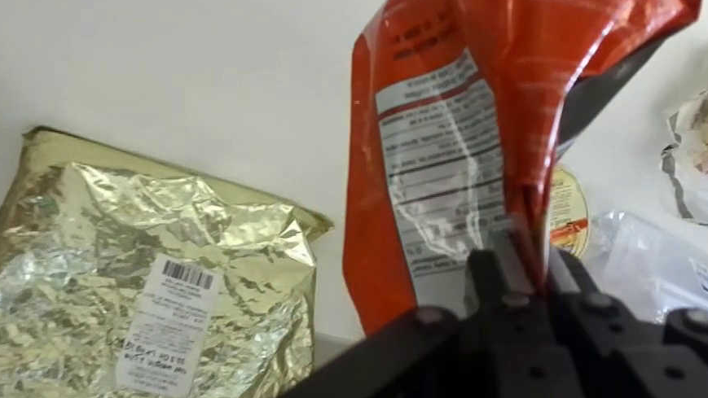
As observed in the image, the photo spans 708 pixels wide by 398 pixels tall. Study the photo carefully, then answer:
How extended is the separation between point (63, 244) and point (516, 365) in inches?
18.65

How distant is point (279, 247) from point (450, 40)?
0.433m

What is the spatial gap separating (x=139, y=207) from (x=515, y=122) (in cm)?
44.5

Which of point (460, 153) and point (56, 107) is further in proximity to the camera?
point (56, 107)

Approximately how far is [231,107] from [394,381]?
16.57 inches

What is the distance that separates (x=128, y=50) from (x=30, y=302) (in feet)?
0.667

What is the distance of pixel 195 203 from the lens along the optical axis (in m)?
0.547

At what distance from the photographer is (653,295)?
564 millimetres

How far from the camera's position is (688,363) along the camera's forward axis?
3.75 inches

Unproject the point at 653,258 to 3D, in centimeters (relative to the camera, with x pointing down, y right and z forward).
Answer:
(6.1, 30.7, 58.8)

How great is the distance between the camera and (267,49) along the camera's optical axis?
45.0 cm

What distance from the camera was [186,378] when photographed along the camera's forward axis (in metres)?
0.494

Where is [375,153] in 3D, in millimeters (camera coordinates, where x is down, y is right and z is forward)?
(-13, 6, 176)

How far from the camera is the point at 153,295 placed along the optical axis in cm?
51.0

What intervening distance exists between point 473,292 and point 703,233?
589 millimetres

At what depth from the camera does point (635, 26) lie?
136mm

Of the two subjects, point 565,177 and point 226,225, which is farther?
point 226,225

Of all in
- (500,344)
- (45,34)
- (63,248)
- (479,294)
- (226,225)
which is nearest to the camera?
(500,344)

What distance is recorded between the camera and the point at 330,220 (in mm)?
613

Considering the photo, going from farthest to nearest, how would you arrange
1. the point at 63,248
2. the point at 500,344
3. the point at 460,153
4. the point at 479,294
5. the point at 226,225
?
the point at 226,225 → the point at 63,248 → the point at 460,153 → the point at 479,294 → the point at 500,344

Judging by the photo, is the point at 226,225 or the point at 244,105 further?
the point at 226,225

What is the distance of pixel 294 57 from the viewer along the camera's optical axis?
1.493 ft

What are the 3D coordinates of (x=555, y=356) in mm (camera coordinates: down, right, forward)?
(27, 34, 99)
